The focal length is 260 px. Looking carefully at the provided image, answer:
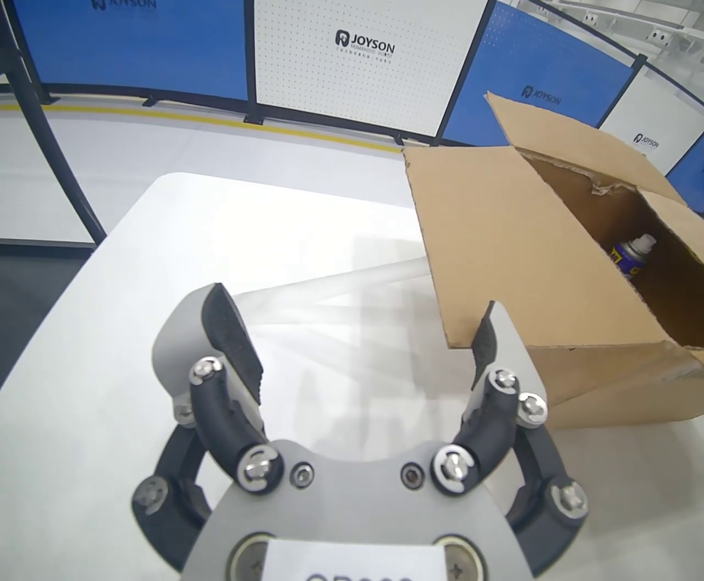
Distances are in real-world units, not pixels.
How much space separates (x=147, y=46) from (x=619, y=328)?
2.582 metres

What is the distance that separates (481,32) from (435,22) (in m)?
0.340

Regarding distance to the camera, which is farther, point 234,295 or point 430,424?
point 234,295

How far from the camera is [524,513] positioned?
0.072 meters

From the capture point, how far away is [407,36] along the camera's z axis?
65.11 inches

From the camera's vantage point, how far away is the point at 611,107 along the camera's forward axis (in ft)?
6.772

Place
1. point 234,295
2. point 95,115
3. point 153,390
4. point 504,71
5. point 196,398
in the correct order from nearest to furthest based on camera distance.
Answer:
point 196,398
point 153,390
point 234,295
point 95,115
point 504,71

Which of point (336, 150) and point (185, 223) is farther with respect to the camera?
point (336, 150)

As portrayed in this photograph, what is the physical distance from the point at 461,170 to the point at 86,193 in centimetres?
168.7

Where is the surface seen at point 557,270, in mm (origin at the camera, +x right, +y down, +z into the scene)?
(119, -12, 154)

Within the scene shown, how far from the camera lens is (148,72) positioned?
64.19 inches

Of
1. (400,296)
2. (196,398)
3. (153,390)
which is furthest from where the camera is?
(400,296)

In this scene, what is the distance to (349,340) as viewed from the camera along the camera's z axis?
0.269m

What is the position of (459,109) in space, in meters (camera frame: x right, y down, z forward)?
(0.814, -1.464, 2.062)

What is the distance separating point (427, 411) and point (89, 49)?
2.729 metres

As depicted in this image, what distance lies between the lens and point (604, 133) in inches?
14.55

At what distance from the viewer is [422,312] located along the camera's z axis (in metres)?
0.311

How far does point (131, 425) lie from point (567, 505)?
0.262 metres

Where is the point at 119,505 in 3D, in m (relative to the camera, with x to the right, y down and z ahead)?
(-0.157, 0.141, 0.156)

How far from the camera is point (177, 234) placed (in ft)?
1.016

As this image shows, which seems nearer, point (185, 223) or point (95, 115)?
point (185, 223)

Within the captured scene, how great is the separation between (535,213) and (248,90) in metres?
2.304

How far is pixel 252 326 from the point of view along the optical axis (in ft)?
0.844
